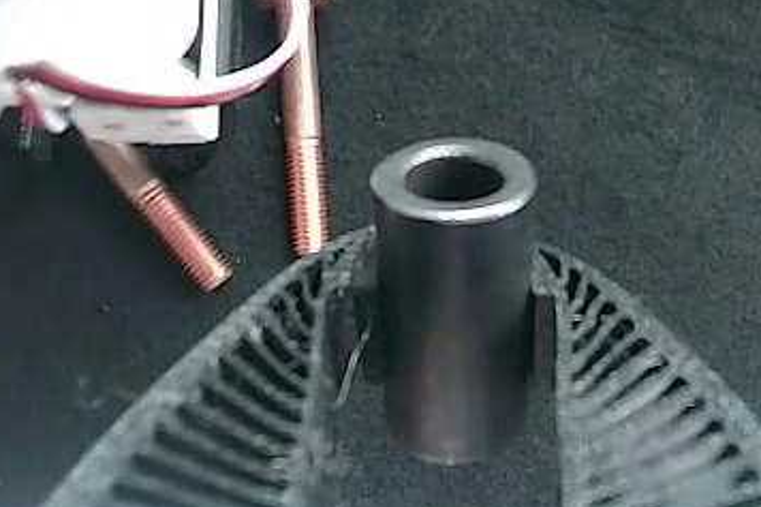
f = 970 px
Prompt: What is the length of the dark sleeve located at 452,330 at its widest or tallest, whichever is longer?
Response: about 43 mm

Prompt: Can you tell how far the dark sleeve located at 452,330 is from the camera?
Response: about 119 mm

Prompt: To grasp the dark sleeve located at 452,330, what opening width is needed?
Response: about 20 mm

